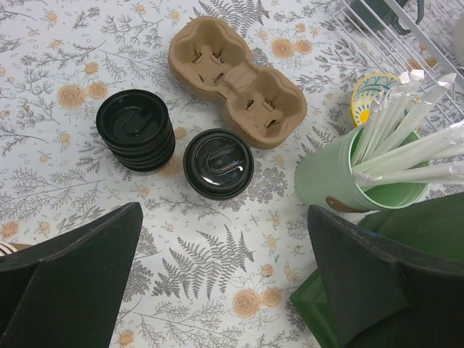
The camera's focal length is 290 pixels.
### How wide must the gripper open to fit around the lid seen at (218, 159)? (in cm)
8.8 cm

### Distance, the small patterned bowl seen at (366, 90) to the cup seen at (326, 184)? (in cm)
21.9 cm

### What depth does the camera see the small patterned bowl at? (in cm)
47.8 cm

